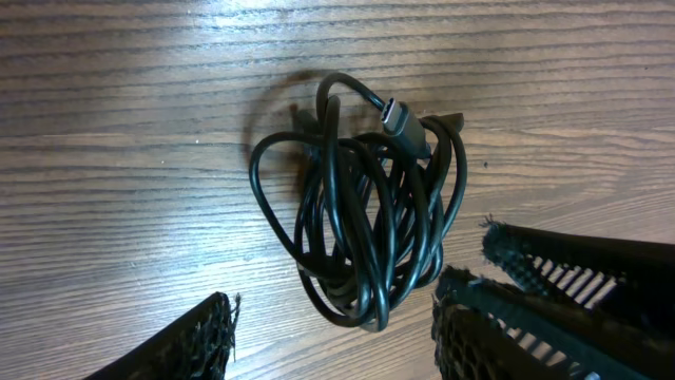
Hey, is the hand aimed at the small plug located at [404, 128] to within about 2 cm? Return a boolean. False
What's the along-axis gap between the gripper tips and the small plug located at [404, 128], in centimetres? 6.0 cm.
